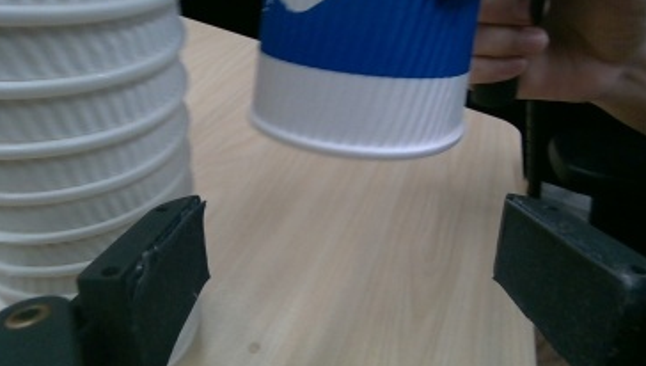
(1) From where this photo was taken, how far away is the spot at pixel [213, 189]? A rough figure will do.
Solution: 29 centimeters
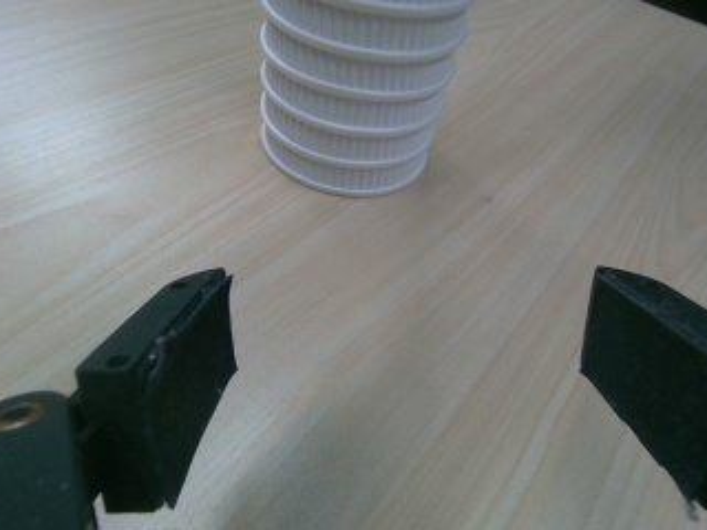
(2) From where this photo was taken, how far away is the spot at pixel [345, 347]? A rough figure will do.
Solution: 16 centimeters
